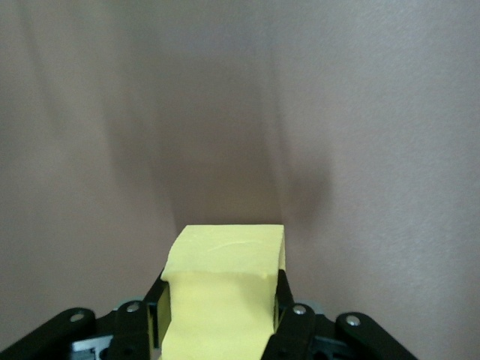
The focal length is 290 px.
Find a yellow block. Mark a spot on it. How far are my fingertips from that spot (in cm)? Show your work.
Where the fingertips would meet: at (224, 293), depth: about 16.4 cm
Yellow block: at (220, 273), depth: about 13.2 cm
Forward = object depth - fingertip depth = 13.2 - 16.4 = -3.2 cm
Right of the fingertips: about 0.1 cm
Down from the fingertips: about -2.1 cm
Distance = sqrt(forward^2 + right^2 + down^2) = sqrt((-3.2)^2 + 0.1^2 + (-2.1)^2) = 3.8 cm
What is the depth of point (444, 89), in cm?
14.9
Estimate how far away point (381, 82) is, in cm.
15.6
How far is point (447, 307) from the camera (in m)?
0.165
